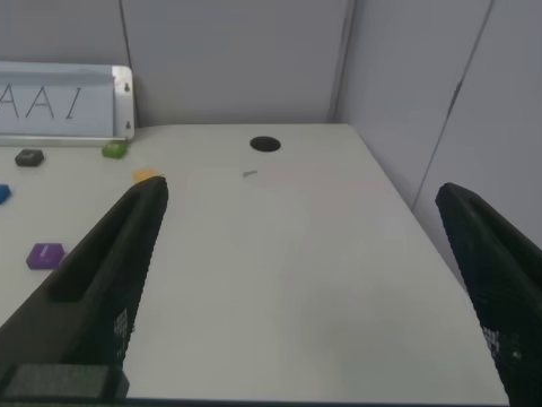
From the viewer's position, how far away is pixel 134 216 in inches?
3.95

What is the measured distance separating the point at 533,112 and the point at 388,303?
0.843 ft

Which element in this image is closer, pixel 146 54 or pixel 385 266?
pixel 385 266

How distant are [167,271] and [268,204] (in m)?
0.186

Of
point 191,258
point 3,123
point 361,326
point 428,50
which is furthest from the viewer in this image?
point 3,123

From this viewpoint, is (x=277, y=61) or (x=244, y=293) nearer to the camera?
(x=244, y=293)

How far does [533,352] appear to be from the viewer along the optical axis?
0.079 m

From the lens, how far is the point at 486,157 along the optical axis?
0.444m

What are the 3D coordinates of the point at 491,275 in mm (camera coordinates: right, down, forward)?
(58, 19, 95)

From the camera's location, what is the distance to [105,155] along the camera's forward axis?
619mm

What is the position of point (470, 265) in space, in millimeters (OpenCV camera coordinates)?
(58, 18, 106)

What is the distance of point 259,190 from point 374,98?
0.991 ft

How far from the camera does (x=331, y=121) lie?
832mm

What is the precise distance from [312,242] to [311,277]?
0.063 metres

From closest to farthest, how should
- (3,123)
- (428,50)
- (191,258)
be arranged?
(191,258) < (428,50) < (3,123)

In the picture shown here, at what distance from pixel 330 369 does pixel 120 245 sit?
32.2 cm

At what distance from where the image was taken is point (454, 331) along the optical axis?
40.2 cm

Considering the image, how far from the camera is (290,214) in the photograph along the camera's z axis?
54.4 cm

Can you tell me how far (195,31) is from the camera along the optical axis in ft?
2.155

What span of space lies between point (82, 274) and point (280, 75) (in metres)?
0.714

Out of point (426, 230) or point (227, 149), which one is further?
point (227, 149)

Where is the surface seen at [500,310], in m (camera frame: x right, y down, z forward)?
(0.058, 0.027, 0.091)

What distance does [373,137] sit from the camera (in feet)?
2.340
